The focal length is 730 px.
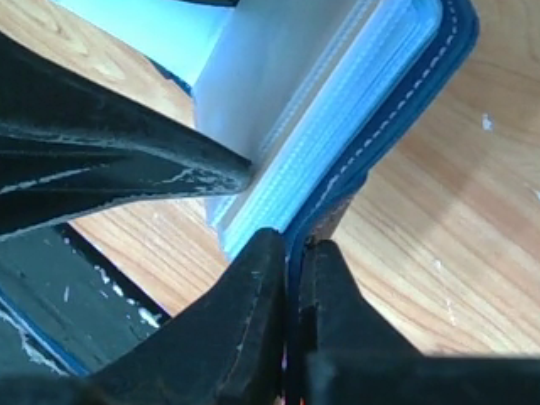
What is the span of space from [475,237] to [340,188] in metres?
0.07

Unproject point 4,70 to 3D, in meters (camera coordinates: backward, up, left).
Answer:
(-0.129, 0.023, 0.046)

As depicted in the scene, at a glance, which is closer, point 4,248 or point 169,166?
point 169,166

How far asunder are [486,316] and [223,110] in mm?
97

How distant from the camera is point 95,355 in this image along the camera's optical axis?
1.128 feet

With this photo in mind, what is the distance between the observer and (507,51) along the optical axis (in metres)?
0.18

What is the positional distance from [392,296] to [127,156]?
104 mm

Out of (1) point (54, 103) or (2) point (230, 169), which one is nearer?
(1) point (54, 103)

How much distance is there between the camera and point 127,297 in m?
0.31

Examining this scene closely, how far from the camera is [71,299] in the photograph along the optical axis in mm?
338

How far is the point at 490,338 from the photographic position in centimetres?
21.2

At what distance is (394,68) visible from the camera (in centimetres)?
14.0

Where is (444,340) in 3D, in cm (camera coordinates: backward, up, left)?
(-22.3, -4.2, -5.4)

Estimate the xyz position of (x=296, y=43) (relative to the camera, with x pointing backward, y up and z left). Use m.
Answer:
(-0.169, 0.038, -0.006)

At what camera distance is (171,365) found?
0.268 ft

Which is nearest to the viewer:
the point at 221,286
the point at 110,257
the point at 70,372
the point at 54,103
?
the point at 221,286

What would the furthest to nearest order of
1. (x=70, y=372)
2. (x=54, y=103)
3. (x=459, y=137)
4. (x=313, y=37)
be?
1. (x=70, y=372)
2. (x=459, y=137)
3. (x=313, y=37)
4. (x=54, y=103)

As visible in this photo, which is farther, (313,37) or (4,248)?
(4,248)

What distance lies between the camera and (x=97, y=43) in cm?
26.7

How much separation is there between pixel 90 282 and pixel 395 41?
223mm

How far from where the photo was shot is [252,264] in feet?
0.40

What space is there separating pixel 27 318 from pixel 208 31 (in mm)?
203

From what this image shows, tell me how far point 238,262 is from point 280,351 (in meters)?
0.03
